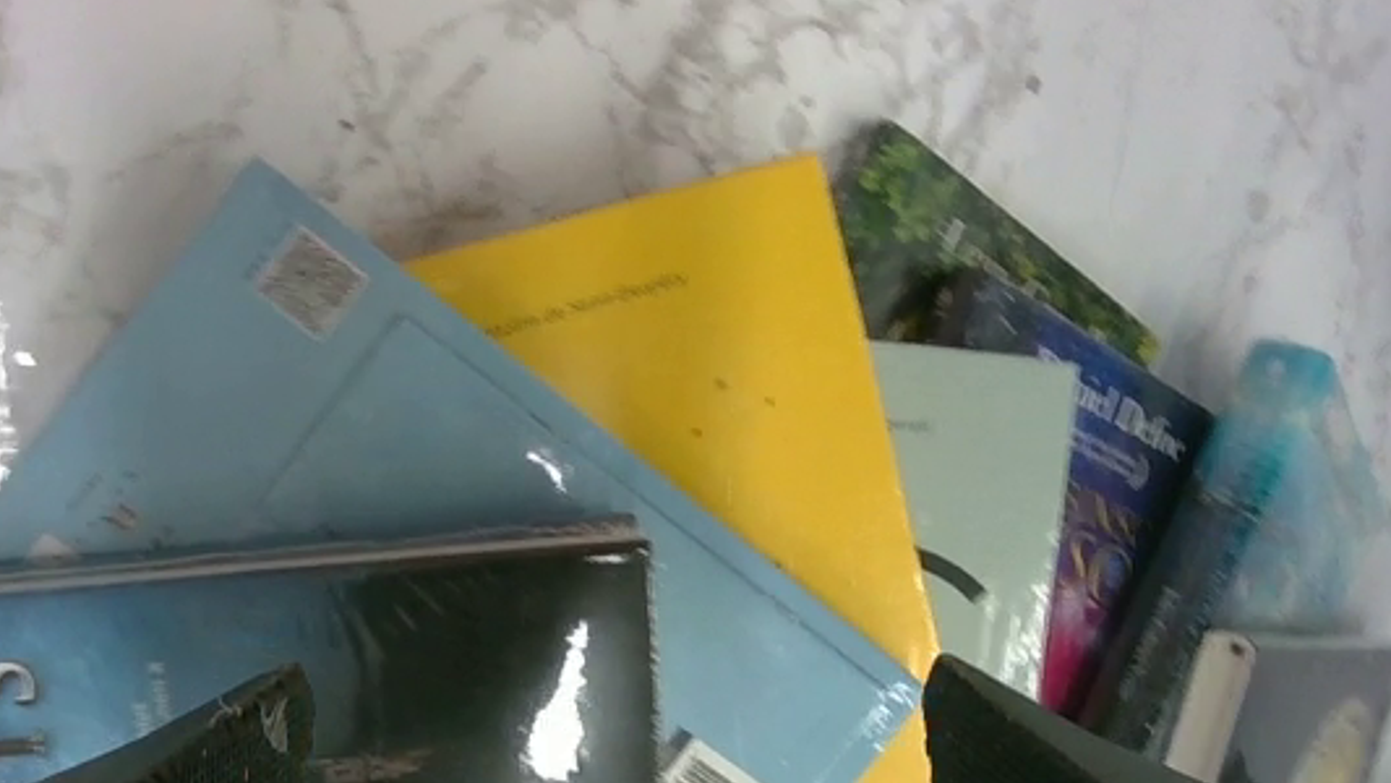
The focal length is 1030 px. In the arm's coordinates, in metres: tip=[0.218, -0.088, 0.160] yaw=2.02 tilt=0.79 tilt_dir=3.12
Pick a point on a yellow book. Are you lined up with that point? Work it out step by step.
Yellow book: pixel (692, 311)
Going straight down, the gripper lands at: (460, 554)
Offset right in the picture ≈ 0.069 m
Offset up in the picture ≈ 0.052 m
Picture right, in the arm's axes = (cos(yaw), sin(yaw)) = (cos(2.02), sin(2.02)) = (-0.434, 0.901)
Picture up, in the arm's axes = (-sin(yaw), cos(yaw)) = (-0.901, -0.434)
Move = offset right · picture right + offset up · picture up = 0.069 · (-0.434, 0.901) + 0.052 · (-0.901, -0.434) = (-0.077, 0.040) m
Goal = tip + move = (0.218, -0.088) + (-0.077, 0.040) = (0.141, -0.048) m
Distance to move = √((-0.077)² + 0.040²) = 0.087 m
Lined up (within 0.02 m)? 0.087 ≥ 0.02, so no
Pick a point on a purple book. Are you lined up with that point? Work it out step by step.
Purple book: pixel (1139, 434)
Going straight down, the gripper lands at: (460, 554)
Offset right in the picture ≈ 0.254 m
Offset up in the picture ≈ 0.011 m
Picture right, in the arm's axes = (cos(yaw), sin(yaw)) = (cos(2.02), sin(2.02)) = (-0.434, 0.901)
Picture up, in the arm's axes = (-sin(yaw), cos(yaw)) = (-0.901, -0.434)
Move = offset right · picture right + offset up · picture up = 0.254 · (-0.434, 0.901) + 0.011 · (-0.901, -0.434) = (-0.120, 0.224) m
Goal = tip + move = (0.218, -0.088) + (-0.120, 0.224) = (0.098, 0.136) m
Distance to move = √((-0.120)² + 0.224²) = 0.254 m
Lined up (within 0.02 m)? 0.254 ≥ 0.02, so no
